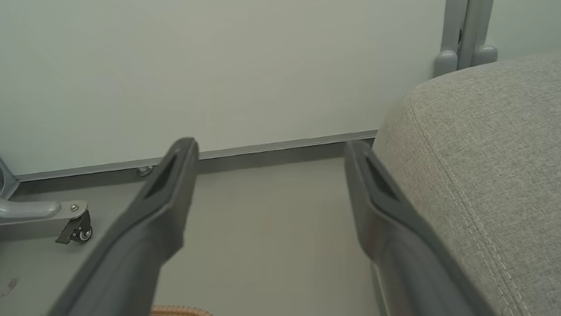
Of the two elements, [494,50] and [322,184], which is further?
[322,184]

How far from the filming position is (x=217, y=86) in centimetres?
69.9

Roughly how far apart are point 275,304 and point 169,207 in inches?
22.37

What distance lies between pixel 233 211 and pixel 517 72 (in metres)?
0.552

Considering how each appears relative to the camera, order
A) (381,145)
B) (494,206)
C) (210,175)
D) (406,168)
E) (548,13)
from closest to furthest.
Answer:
(494,206) < (406,168) < (381,145) < (548,13) < (210,175)

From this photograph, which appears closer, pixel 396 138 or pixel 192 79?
pixel 396 138

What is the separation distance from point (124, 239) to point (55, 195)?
3.086ft

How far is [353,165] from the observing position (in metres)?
0.099

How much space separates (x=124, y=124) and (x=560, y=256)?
0.726 m

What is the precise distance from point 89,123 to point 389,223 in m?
0.789

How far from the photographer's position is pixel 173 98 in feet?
2.338

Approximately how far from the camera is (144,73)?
26.49 inches

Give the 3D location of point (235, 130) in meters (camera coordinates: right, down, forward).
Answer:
(-0.094, -0.057, 0.769)

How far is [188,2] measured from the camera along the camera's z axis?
1.949ft

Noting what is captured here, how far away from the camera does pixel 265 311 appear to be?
601mm

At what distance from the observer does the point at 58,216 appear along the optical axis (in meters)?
0.718

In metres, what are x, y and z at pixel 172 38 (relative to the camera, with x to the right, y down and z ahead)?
(-0.195, -0.215, 0.633)

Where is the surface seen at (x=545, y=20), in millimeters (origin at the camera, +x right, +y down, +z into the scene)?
(468, -241, 640)

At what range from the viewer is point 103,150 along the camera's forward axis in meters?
0.787

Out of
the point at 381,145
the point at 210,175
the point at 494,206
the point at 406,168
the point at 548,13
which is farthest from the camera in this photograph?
the point at 210,175

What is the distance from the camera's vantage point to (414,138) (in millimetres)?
371

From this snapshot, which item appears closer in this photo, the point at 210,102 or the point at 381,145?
the point at 381,145

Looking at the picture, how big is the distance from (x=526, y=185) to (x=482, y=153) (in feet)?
0.148
